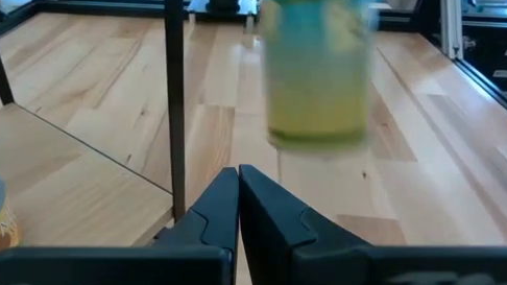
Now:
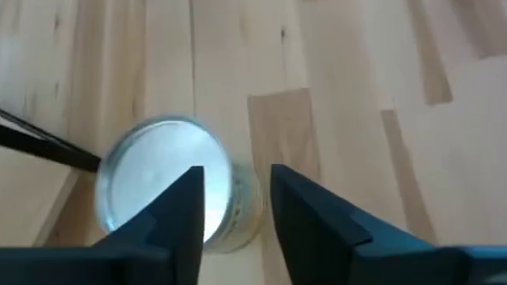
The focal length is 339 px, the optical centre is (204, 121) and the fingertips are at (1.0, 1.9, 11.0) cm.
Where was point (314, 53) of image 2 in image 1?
[396, 195]
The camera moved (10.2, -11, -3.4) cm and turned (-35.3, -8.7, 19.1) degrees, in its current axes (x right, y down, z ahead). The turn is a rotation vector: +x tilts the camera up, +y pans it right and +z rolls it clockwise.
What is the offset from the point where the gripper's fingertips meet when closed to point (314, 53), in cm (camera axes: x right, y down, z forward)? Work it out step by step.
Match in image 1: (396, 195)
Lens distortion: small
Without the rotation = (396, 195) rotated by (35.3, 8.7, -19.1) degrees = (482, -123)
Shift in y = -123 - 53 = -176 px
Pixels from centre = -123 - 121 = -244 px
Depth = (focal length * move down - pixels from centre * move ahead) / shift = (339 * (-11) - (-244) * (-3.4)) / (-176) = (-3729 - 829.6) / (-176) = -4558.6 / (-176) = 25.9 cm
Right of the camera = (x - centre x) * depth / focal length = (314 - 204) * 25.9 / 339 = 8.4 cm
Down from the camera = (y - centre y) * depth / focal length = (53 - 121) * 25.9 / 339 = -5.2 cm
Offset = (right, down, depth) - fingertips = (8.4, -5.2, 25.9) - (1.0, 1.9, 11.0) = (7.4, -7.1, 14.9) cm
Between the fingers? no
